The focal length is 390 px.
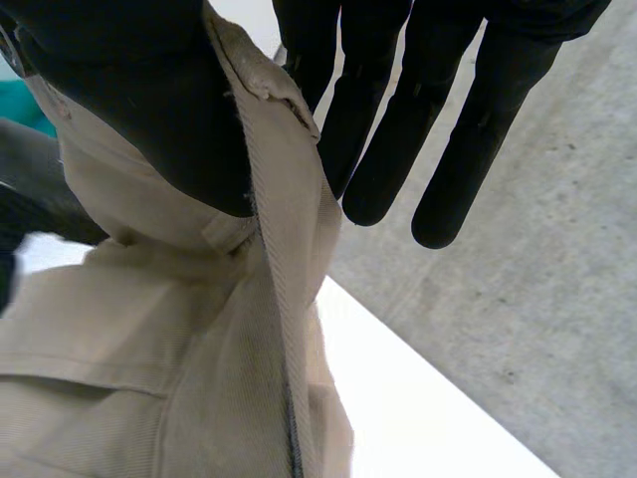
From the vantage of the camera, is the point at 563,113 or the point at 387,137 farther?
the point at 563,113

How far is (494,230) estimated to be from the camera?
658 mm

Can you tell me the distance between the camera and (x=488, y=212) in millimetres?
665

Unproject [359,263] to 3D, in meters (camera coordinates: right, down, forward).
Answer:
(0.089, 0.055, 0.786)

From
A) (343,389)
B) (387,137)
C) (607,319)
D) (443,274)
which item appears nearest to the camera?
(387,137)

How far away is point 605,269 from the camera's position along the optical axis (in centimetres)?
57.3

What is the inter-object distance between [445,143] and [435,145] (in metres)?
0.018

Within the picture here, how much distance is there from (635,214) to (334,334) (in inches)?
18.44

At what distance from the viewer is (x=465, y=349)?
0.671m

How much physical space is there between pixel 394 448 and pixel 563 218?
1.425ft

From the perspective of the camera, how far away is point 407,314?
28.72 inches

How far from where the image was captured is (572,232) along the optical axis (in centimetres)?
59.8

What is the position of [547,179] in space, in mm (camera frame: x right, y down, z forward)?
(370, -89, 619)

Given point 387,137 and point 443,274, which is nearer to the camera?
point 387,137

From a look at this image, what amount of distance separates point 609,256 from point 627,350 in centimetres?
13.5

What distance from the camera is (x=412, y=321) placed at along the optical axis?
723 millimetres

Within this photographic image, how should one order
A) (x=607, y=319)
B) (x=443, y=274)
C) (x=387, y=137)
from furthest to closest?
(x=443, y=274), (x=607, y=319), (x=387, y=137)

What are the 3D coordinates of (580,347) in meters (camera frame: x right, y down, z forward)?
(0.400, 0.168, 0.585)

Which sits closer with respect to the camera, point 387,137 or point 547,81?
point 387,137

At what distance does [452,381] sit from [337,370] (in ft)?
0.929

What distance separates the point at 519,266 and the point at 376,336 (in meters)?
0.261

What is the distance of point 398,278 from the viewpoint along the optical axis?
74.3cm

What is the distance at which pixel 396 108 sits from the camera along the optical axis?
0.133 metres
